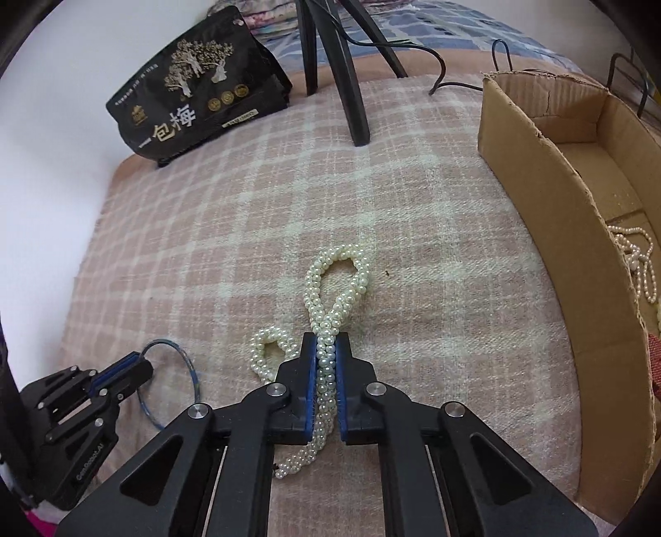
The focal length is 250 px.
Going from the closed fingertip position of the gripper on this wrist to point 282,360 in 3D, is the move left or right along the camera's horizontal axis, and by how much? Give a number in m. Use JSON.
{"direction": "left", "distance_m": 0.025}

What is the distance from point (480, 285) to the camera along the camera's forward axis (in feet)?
0.369

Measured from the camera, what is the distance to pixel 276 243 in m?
0.163

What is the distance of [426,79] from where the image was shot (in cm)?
19.7

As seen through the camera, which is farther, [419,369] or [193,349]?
[193,349]

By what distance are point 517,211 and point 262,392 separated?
163 millimetres

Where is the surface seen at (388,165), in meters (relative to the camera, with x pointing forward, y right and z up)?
(0.161, 0.043, 0.075)

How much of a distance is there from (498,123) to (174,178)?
328 mm

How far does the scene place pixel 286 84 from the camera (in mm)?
248

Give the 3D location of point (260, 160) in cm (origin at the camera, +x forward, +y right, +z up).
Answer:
(20.9, -5.9, 10.3)

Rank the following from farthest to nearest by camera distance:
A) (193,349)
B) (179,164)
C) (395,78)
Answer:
(179,164) → (395,78) → (193,349)

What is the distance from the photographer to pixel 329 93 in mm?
232

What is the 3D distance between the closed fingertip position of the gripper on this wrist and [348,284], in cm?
3.3

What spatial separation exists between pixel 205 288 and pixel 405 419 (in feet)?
0.508

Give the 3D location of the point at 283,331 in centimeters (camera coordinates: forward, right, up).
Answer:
(13.4, -2.3, -3.1)

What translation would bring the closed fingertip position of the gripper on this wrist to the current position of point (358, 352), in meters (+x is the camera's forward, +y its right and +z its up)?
(-0.009, 0.015, -0.002)

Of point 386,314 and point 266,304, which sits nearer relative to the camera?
point 386,314

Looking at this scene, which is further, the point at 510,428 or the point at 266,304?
the point at 266,304

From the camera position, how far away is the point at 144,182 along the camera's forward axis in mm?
298

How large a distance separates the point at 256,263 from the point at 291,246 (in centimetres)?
2.6

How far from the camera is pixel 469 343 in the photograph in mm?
104

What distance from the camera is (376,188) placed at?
15.6cm

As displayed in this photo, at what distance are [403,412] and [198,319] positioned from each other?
0.147 meters

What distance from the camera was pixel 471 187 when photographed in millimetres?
135

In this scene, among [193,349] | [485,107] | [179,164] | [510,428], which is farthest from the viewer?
[179,164]

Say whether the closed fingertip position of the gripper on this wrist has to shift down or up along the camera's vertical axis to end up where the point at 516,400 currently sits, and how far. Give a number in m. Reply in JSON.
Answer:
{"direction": "down", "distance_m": 0.023}

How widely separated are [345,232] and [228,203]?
109 millimetres
